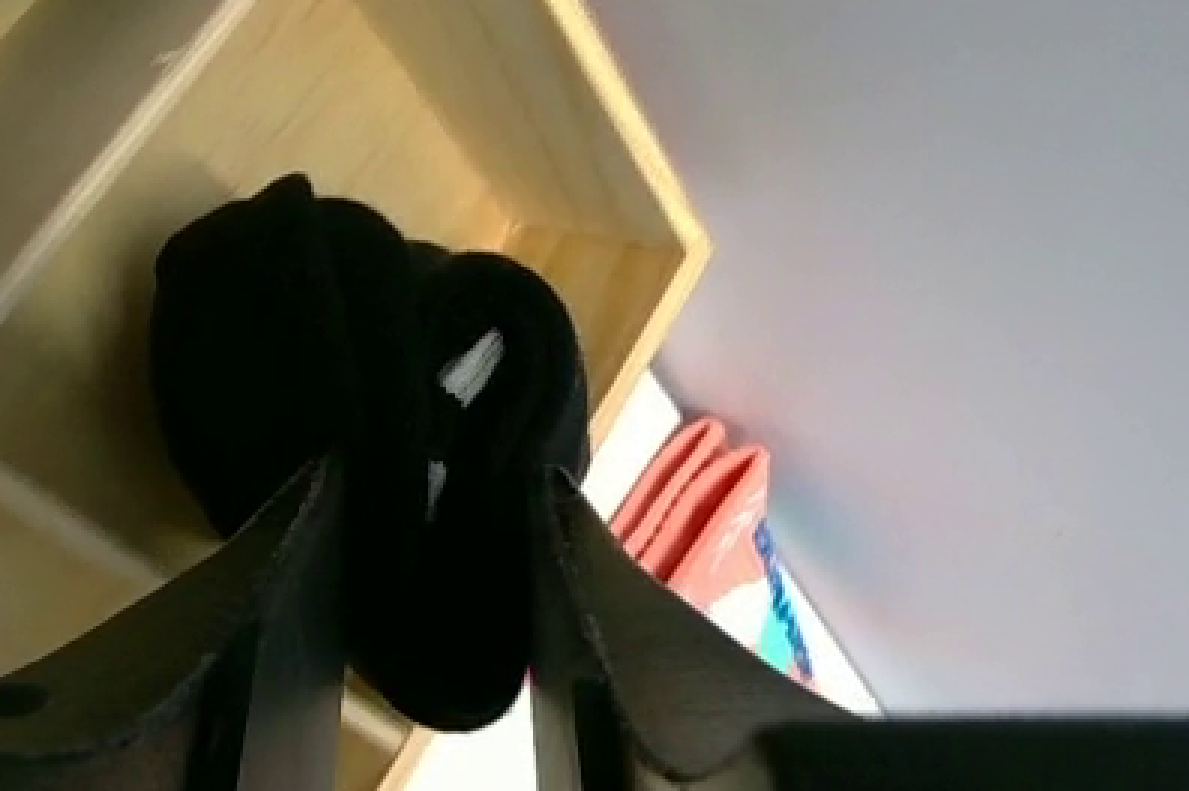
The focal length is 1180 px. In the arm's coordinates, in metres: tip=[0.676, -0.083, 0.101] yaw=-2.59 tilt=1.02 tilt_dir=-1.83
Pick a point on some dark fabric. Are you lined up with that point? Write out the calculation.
Dark fabric: pixel (306, 325)
Where the gripper would land if it went straight down: (440, 485)
Offset right in the picture ≈ -0.004 m
Offset up in the picture ≈ 0.018 m
Picture right, in the arm's axes = (cos(yaw), sin(yaw)) = (cos(-2.59), sin(-2.59)) = (-0.852, -0.524)
Picture up, in the arm's axes = (-sin(yaw), cos(yaw)) = (0.524, -0.852)
Move = offset right * picture right + offset up * picture up = -0.004 * (-0.852, -0.524) + 0.018 * (0.524, -0.852) = (0.013, -0.013) m
Goal = tip + move = (0.676, -0.083) + (0.013, -0.013) = (0.689, -0.096) m
Length of the move = sqrt(0.013^2 + (-0.013)^2) = 0.018 m
Lined up (within 0.02 m)? 0.018 < 0.02, so yes
